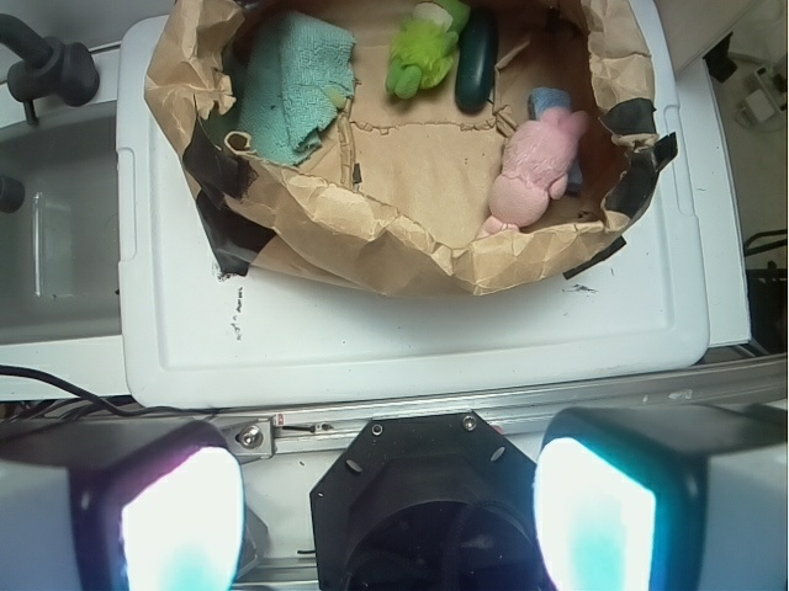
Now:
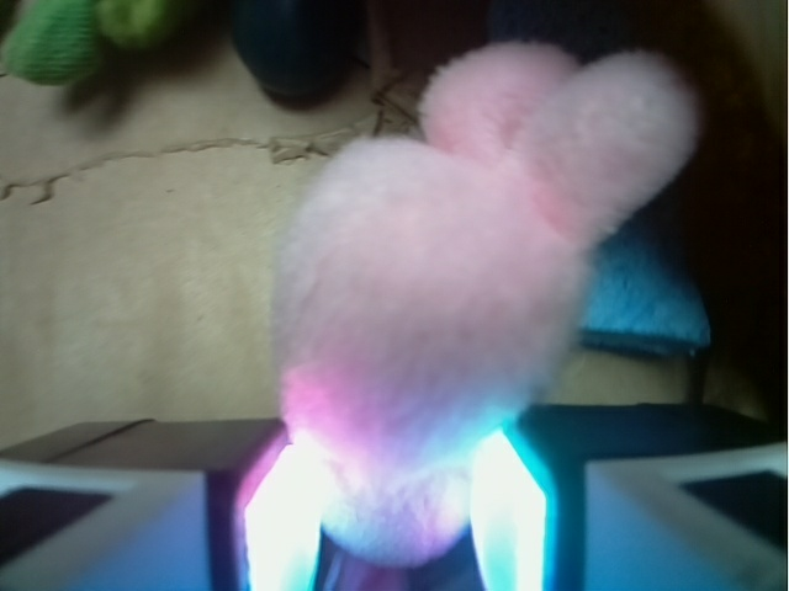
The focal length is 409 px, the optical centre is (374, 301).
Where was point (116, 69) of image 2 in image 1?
[408, 92]
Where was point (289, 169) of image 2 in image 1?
[465, 133]
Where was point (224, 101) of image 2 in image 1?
[446, 109]
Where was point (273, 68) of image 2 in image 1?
[466, 102]
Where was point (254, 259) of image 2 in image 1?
[453, 159]
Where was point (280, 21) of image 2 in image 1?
[473, 90]
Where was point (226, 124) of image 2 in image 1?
[446, 117]
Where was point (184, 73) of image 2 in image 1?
[432, 97]
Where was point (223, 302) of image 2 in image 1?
[443, 171]
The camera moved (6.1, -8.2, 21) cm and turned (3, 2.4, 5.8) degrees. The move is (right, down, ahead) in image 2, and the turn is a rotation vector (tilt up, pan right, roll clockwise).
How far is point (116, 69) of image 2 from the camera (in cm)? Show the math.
In image 1: (408, 92)
Lens distortion: too large to triangulate
Estimated depth ≈ 9.4 cm
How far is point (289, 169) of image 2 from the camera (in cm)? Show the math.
In image 1: (465, 133)
Lens distortion: small
With the camera's turn undone = (465, 133) rotated by (-3, -2.4, -5.8) degrees = (430, 151)
Shift in x = 430 − 289 = 141 px
Pixels from centre = 430 − 374 = 56 px
Depth = (focal length × move right − pixels from centre × move ahead) ÷ shift = (409 × 6.1 − 56 × 21) ÷ 141 = (2494.9 − 1176) ÷ 141 = 1318.9 ÷ 141 = 9.4 cm
